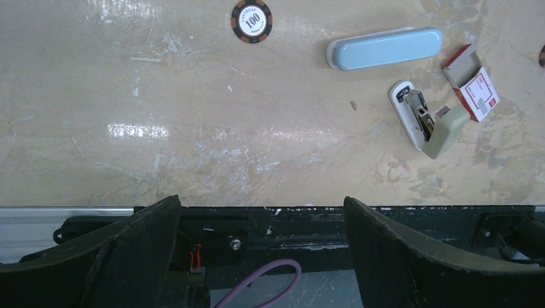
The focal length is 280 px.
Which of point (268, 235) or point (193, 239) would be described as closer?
point (193, 239)

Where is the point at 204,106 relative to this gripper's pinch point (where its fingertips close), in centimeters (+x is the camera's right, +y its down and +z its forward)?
(-6.6, -7.6, 13.6)

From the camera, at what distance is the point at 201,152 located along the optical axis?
30.4 cm

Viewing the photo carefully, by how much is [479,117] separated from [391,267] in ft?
1.247

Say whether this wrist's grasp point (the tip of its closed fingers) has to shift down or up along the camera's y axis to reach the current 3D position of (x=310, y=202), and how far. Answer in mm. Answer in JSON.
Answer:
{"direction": "down", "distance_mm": 37}

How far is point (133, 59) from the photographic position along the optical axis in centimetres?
25.2

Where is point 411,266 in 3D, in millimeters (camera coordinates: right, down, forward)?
(37, 30, 76)

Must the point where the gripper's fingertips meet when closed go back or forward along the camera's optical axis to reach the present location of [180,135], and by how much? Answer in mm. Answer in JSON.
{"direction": "forward", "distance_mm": 142}

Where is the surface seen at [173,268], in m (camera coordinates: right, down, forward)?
(-0.098, 0.107, 0.261)

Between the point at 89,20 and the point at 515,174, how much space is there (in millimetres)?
623

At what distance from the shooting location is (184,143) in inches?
11.61

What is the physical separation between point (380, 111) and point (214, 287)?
31.9cm

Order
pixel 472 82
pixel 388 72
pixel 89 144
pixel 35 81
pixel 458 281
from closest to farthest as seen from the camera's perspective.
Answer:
pixel 458 281
pixel 35 81
pixel 89 144
pixel 388 72
pixel 472 82

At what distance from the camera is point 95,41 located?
0.785 ft

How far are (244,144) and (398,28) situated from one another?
21.4 centimetres

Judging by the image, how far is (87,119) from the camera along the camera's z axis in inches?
10.30

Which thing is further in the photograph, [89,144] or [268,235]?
[268,235]

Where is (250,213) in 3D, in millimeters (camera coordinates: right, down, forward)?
(-33, 72, 349)

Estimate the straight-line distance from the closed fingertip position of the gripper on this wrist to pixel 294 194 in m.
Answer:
0.213

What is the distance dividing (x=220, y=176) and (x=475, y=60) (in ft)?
1.130

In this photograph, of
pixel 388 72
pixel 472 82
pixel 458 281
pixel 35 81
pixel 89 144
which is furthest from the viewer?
pixel 472 82

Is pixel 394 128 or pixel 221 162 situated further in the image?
pixel 394 128

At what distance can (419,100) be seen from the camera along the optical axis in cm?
31.8

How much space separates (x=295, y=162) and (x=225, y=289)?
0.671 feet

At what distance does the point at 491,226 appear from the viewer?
0.478 metres

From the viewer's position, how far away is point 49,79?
24.1 centimetres

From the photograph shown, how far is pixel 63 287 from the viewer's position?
65 mm
